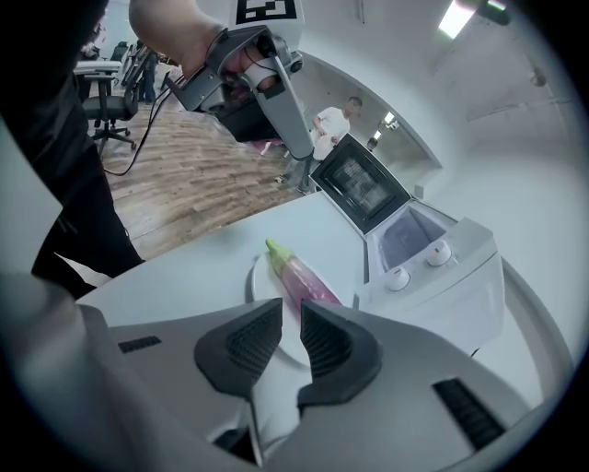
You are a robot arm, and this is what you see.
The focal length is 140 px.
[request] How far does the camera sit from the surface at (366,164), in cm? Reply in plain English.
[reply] The camera sees the surface at (366,164) at a depth of 47.0 cm.
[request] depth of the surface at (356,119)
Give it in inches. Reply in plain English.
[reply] The surface at (356,119) appears at a camera distance of 150.7 in.
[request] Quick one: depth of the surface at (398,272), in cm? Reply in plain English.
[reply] From the viewpoint of this photo, the surface at (398,272) is 18.7 cm away.
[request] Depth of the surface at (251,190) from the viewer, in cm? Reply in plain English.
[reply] The surface at (251,190) appears at a camera distance of 167.5 cm.
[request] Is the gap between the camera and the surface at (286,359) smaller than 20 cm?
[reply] Yes.
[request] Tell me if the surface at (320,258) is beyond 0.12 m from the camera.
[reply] Yes.
